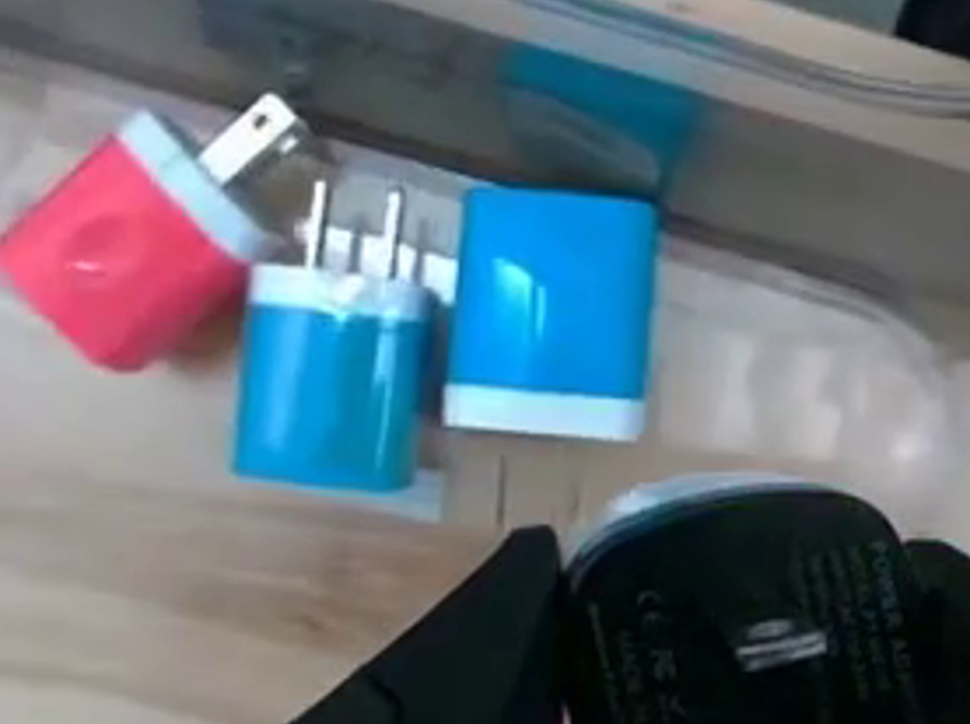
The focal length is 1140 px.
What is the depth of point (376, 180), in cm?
21.3
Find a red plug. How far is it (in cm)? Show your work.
Location: (127, 250)
Edges: (55, 323), (290, 112)
Span in pixels = √((290 − 55)² + (323 − 112)²) = 316 px
Actual span ≈ 5.2 cm
Distance = focal length × actual span / span in pixels = 1140 × 5.2 / 316 = 18.8 cm
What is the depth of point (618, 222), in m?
0.182
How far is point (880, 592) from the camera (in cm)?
9.5
